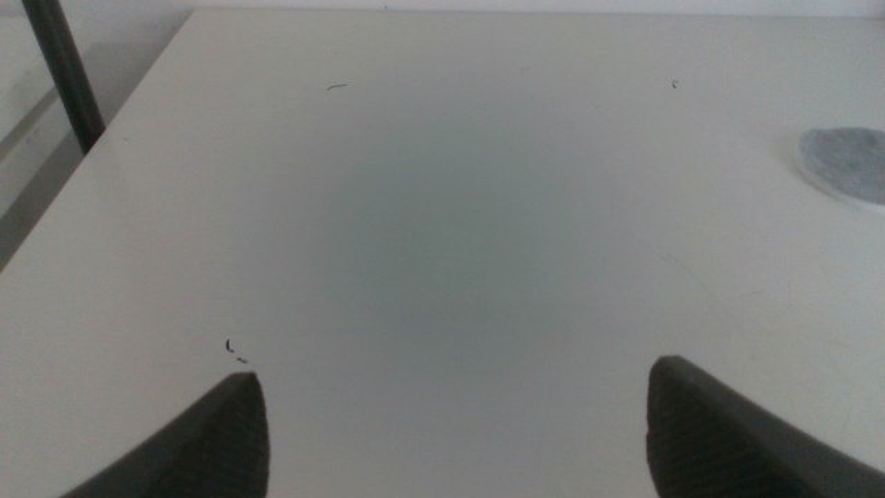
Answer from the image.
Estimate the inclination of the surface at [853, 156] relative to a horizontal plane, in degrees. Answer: 0°
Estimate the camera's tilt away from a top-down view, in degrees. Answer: 50°
